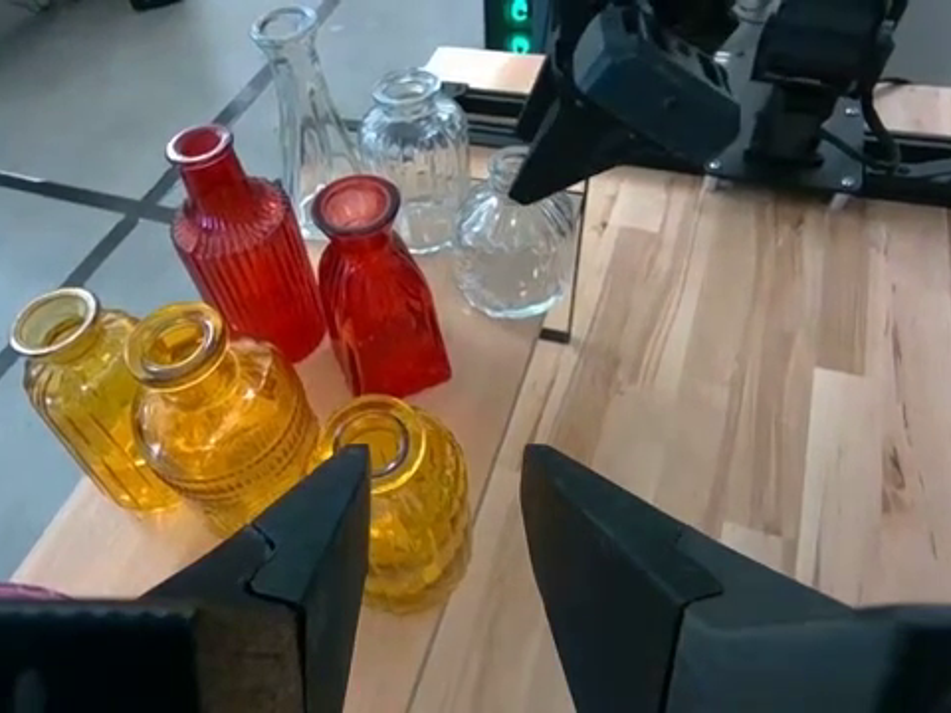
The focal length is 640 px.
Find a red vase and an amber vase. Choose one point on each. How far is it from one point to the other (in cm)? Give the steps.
Red vase: pixel (236, 228), depth ≈ 28.9 cm
Amber vase: pixel (68, 337), depth ≈ 24.3 cm
Gap across the image ≈ 7.3 cm
Depth gap = 28.9 - 24.3 = 4.6 cm
Straight-line distance = sqrt(gap across the image^2 + depth gap^2) = sqrt(7.3^2 + 4.6^2) = 8.6 cm
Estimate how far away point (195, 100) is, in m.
2.669
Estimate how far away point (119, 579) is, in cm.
29.3
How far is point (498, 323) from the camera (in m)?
0.353
